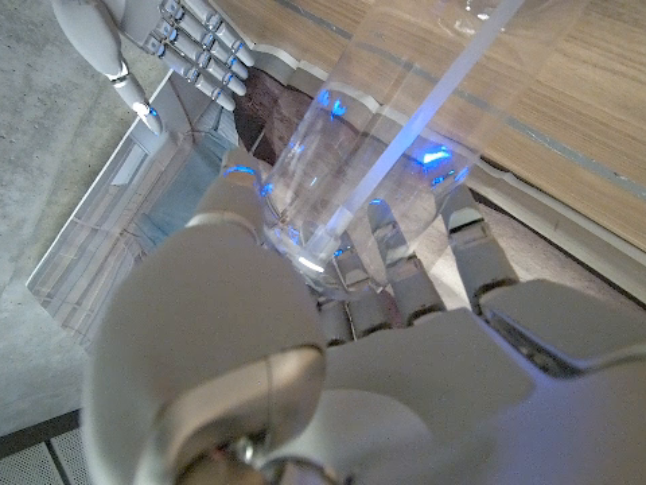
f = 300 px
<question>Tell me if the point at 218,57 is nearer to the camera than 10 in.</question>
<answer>nope</answer>
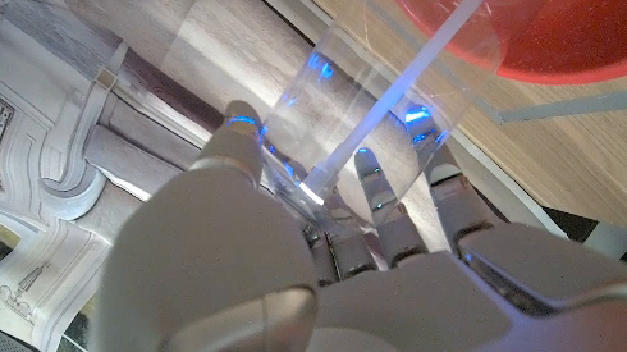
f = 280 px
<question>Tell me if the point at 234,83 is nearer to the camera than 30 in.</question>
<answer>yep</answer>
